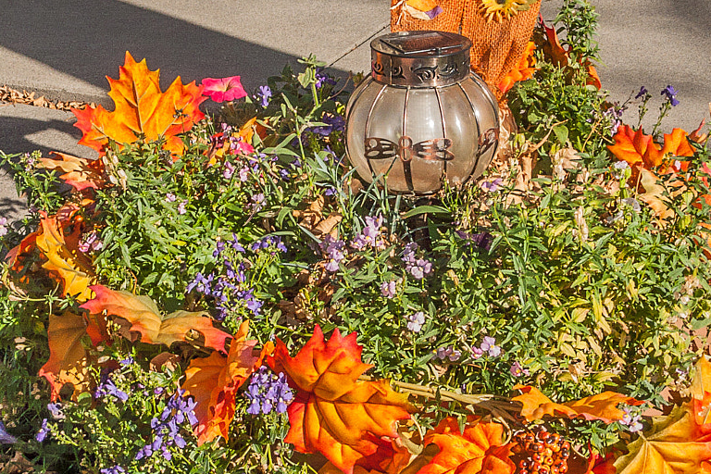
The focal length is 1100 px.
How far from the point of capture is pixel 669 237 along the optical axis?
237cm

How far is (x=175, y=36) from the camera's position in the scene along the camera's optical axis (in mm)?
4888

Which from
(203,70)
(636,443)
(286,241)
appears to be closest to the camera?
(636,443)

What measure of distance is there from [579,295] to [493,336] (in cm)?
19

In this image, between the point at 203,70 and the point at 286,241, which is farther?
the point at 203,70

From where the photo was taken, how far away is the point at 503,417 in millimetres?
2114

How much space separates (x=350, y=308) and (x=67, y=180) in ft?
2.79

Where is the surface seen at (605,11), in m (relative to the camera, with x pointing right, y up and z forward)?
(1.19, 1.07, 5.30)

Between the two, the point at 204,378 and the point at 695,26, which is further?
the point at 695,26

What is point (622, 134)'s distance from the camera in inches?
108

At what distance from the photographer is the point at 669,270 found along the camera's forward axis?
2245 millimetres

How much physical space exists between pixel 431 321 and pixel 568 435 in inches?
12.7

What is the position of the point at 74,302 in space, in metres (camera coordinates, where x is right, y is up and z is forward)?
(-0.62, -0.14, 2.38)

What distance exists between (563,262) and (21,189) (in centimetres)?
125

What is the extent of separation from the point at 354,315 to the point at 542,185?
1.89 ft

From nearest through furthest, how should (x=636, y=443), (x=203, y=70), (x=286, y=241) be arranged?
(x=636, y=443) < (x=286, y=241) < (x=203, y=70)

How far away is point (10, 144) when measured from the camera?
4065mm

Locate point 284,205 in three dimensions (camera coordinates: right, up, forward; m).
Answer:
(-0.16, 0.07, 2.44)

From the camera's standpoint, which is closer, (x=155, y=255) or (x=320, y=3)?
(x=155, y=255)

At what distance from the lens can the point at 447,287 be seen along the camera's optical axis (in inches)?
86.2

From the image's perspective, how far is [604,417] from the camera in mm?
2029

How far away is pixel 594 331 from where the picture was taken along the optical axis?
7.32 feet

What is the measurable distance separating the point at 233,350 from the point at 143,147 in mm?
658
